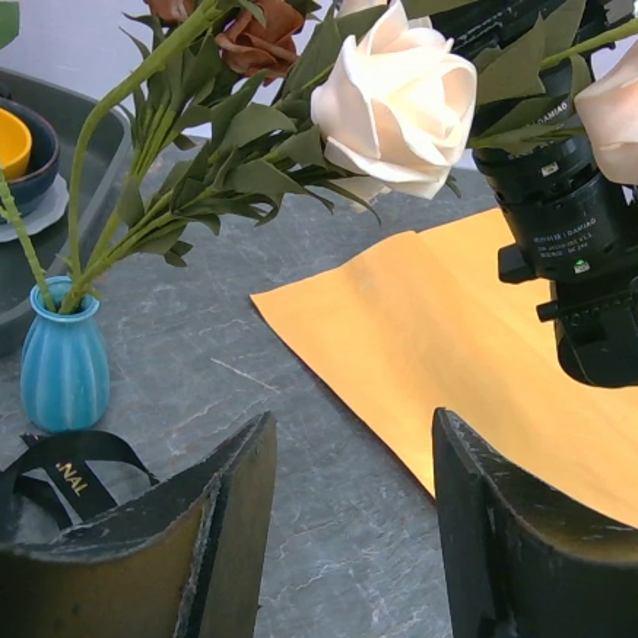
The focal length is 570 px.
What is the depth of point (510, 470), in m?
0.102
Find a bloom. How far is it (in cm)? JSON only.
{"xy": [391, 110], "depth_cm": 13.3}
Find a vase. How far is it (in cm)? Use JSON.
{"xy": [64, 361], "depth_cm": 36.6}
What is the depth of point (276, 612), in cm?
39.7
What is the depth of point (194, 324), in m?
0.538
